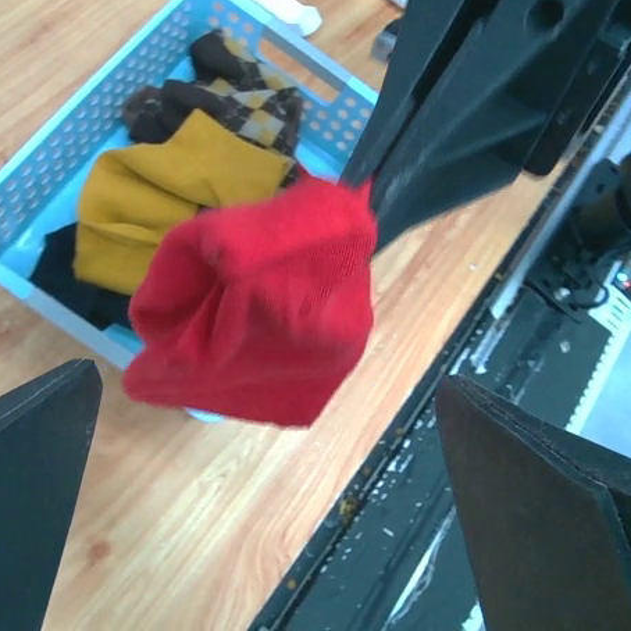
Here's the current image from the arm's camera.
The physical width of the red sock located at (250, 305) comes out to 6.3 cm.
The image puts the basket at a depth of 42.7 cm.
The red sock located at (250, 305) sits 14.8 cm from the camera.
